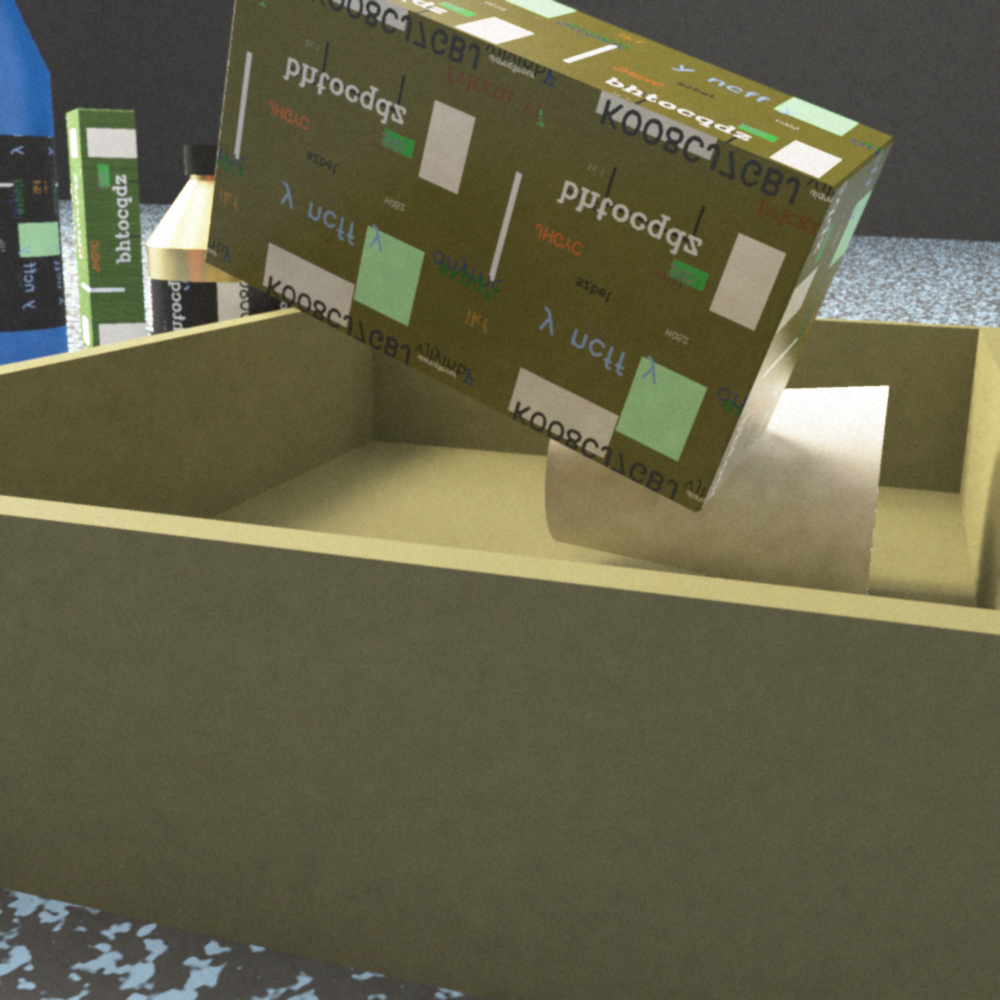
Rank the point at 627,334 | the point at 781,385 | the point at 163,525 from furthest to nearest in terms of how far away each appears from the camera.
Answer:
1. the point at 781,385
2. the point at 627,334
3. the point at 163,525

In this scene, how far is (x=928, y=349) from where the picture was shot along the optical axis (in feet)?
1.737

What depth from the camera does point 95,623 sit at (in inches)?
8.41

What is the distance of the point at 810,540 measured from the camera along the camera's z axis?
14.33 inches

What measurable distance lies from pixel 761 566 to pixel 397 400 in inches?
10.93

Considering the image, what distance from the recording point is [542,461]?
58.4cm

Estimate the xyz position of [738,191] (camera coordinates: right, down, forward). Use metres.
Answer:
(0.055, -0.071, 0.284)

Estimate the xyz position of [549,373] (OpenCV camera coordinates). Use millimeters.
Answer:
(13, -34, 329)

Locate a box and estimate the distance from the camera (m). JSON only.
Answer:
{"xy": [107, 225], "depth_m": 0.875}

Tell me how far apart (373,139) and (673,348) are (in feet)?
0.318

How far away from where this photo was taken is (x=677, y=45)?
336.1cm

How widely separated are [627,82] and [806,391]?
0.126m

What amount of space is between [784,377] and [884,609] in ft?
0.600

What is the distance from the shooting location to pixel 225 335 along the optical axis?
0.475 m

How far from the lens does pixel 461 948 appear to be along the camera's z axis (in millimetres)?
206

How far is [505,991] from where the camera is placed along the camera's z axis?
0.674ft

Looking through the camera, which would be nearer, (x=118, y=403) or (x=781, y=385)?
(x=781, y=385)

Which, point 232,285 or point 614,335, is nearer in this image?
point 614,335
